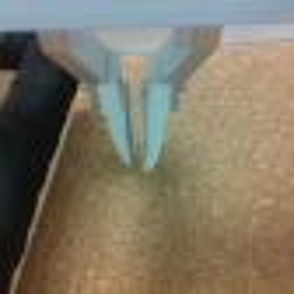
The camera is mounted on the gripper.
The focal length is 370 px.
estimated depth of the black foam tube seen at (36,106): 17.0 cm
